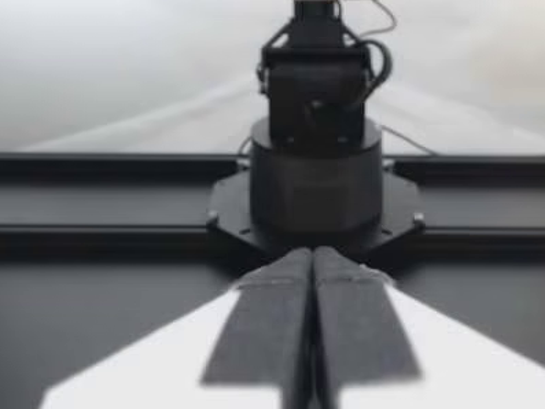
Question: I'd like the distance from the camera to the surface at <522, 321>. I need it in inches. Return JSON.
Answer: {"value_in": 26.5}

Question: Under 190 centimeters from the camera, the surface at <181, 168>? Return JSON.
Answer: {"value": true}

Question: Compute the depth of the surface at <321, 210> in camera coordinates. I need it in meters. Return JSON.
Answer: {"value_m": 0.749}

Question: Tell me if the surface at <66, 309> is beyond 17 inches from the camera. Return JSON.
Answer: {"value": true}

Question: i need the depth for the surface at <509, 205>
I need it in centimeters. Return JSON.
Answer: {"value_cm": 85.4}

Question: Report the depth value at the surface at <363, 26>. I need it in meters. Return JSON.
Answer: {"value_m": 0.974}

